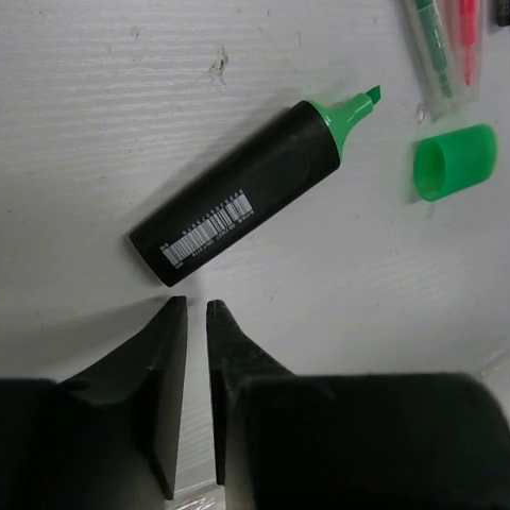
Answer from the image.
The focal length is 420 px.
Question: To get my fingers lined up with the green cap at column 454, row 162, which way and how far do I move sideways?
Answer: Just about 102 mm right.

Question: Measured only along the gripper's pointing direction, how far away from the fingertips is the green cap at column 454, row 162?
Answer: 52 mm in the pointing direction.

